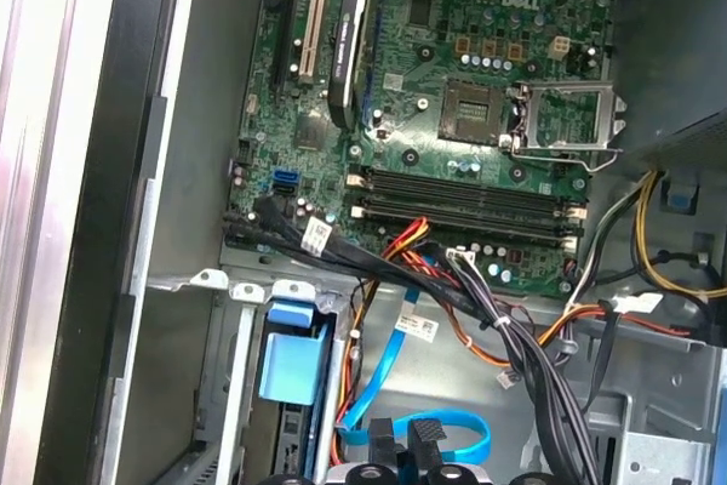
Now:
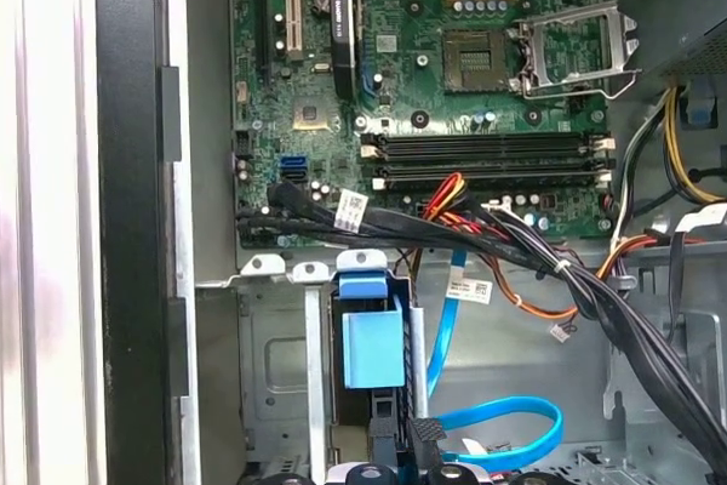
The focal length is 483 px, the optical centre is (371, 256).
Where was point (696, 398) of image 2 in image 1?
[588, 469]
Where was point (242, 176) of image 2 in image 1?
[237, 182]
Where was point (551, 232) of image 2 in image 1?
[513, 285]
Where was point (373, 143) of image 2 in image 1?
[360, 173]
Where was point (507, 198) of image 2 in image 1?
[475, 246]
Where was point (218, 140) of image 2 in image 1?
[220, 145]
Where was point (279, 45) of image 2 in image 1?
[293, 67]
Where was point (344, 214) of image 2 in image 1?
[310, 238]
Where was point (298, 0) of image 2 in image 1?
[318, 29]
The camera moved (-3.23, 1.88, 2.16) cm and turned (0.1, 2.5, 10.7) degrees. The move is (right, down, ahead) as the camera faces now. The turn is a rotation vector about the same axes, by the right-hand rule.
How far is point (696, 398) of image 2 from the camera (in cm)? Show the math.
Match in image 1: (588, 469)
Lens distortion: small
Without the rotation = (588, 469) rotated by (-0.1, -2.5, -10.7) degrees = (598, 425)
Shift in x = 598 - 696 = -98 px
Pixels from centre = 598 - 371 = 227 px
Depth = (focal length * move right - pixels from centre * move ahead) / shift = (483 * (-3.23) - 227 * 2.16) / (-98) = (-1560.09 - 490.32) / (-98) = -2050.41 / (-98) = 20.9 cm
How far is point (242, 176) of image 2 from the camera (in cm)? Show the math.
Match in image 1: (237, 182)
Lens distortion: small
Without the rotation = (237, 182) rotated by (-0.1, -2.5, -10.7) degrees = (203, 210)
Shift in x = 203 - 242 = -39 px
Pixels from centre = 203 - 371 = -168 px
Depth = (focal length * move right - pixels from centre * move ahead) / shift = (483 * (-3.23) - (-168) * 2.16) / (-39) = (-1560.09 - (-362.88)) / (-39) = -1197.21 / (-39) = 30.7 cm
